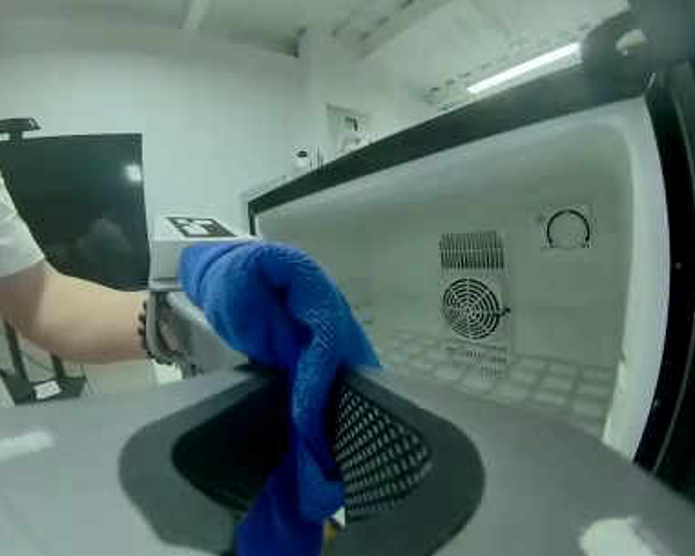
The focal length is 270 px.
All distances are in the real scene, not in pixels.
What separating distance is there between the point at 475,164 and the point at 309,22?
2558 mm

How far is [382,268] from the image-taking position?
1.573 ft

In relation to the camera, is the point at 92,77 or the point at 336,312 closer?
the point at 336,312

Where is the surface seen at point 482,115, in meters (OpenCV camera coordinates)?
(0.069, -0.077, 0.116)

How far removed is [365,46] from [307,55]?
2.037ft

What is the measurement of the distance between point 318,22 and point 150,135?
166.8 centimetres

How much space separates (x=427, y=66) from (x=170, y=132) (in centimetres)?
279.0

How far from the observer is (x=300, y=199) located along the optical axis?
260 mm

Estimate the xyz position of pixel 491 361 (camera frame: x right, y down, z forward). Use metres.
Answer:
(0.178, 0.107, 0.330)

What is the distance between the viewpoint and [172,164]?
137.4cm

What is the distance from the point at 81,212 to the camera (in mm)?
834

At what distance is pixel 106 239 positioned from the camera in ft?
3.021

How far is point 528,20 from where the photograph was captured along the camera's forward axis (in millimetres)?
1680

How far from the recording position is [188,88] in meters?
1.368

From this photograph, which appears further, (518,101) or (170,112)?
(170,112)

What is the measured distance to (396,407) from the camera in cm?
7.9

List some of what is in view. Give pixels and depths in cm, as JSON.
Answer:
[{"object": "round white fan grille", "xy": [475, 308], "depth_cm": 35.1}]
